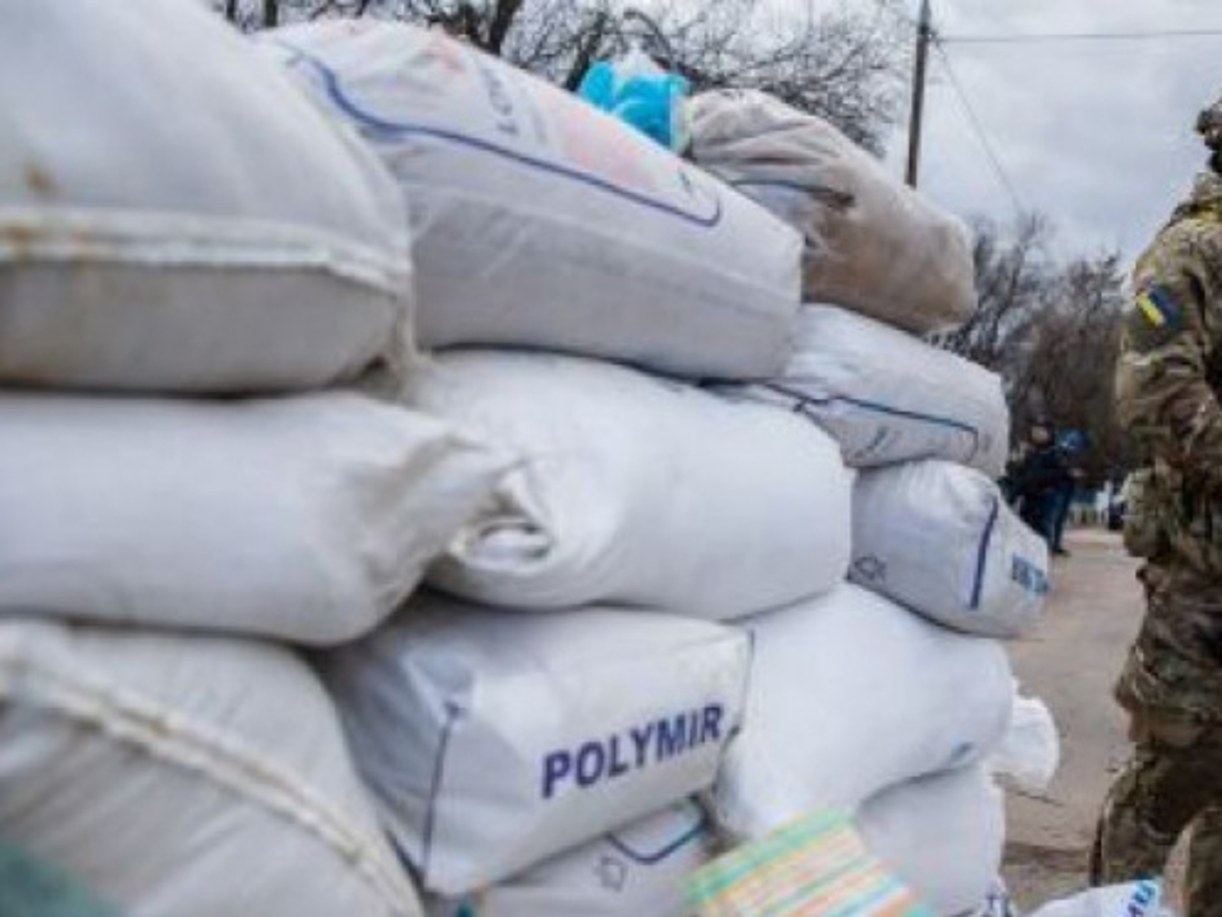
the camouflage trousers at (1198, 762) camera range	310 centimetres
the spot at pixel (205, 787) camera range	158 centimetres
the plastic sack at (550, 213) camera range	197 centimetres
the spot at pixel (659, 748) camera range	194 centimetres
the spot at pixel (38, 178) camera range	148 centimetres
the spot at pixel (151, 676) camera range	157 centimetres
